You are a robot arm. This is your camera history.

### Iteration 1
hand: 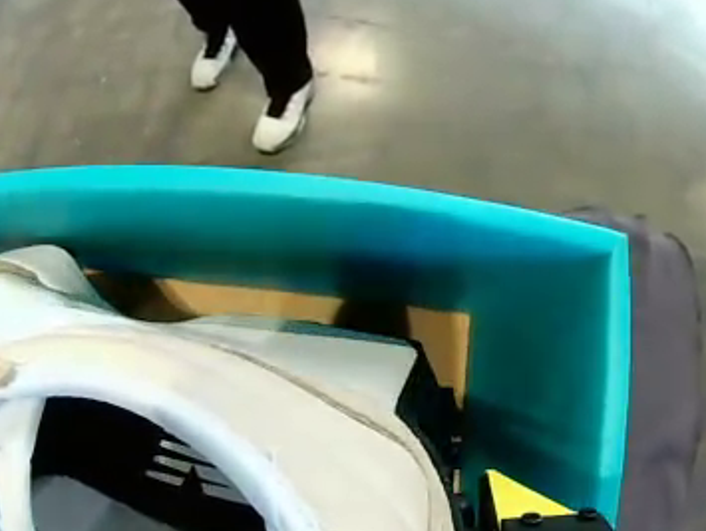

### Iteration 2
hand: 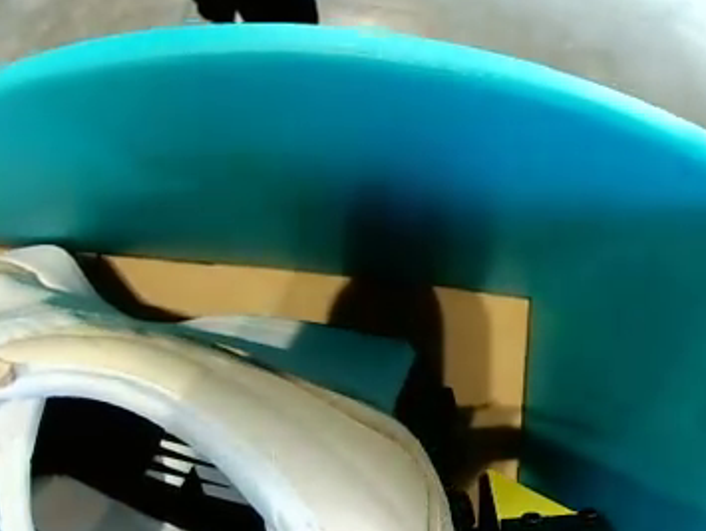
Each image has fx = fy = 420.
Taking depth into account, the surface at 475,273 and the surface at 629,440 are 82 mm apart.
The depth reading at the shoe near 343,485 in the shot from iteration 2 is 68 mm.
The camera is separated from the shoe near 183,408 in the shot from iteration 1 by 75 mm.
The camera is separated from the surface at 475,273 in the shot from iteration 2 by 152 mm.
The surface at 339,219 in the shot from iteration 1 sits 119 mm from the camera.
